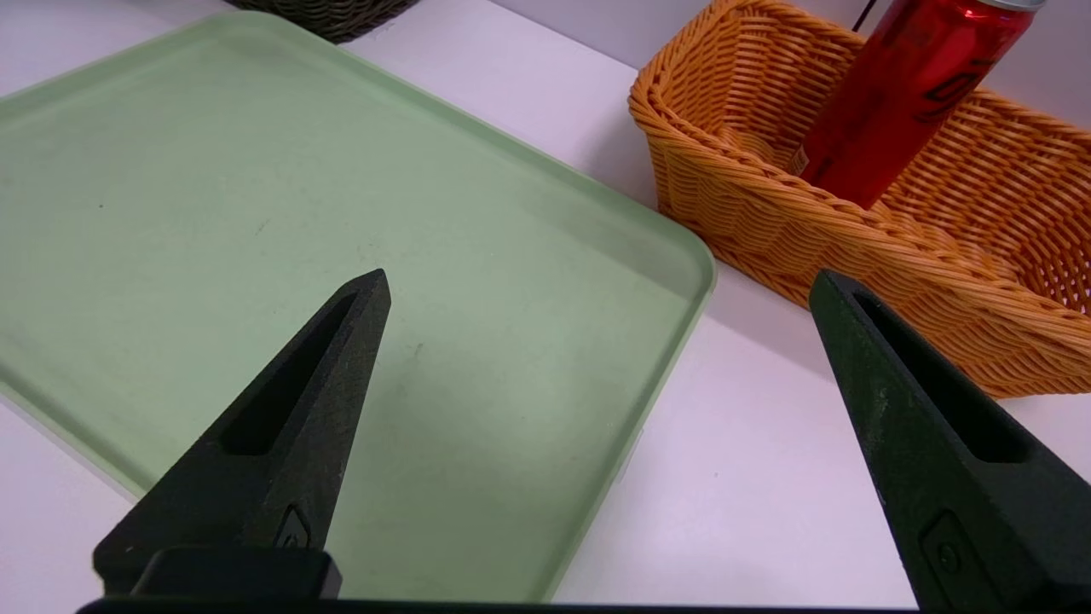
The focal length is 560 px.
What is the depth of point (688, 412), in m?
0.270
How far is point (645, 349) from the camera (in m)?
0.285
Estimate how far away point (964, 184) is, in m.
0.360
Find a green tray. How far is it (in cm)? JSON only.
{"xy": [233, 171], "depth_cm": 31.1}
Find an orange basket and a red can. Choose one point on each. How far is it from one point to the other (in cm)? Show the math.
Orange basket: pixel (933, 250), depth ≈ 23.9 cm
Red can: pixel (938, 45), depth ≈ 25.0 cm
Offset across the image ≈ 9.5 cm
Depth offset = 25.0 - 23.9 = 1.1 cm
Total distance = sqrt(offset across the image^2 + depth offset^2) = sqrt(9.5^2 + 1.1^2) = 9.6 cm
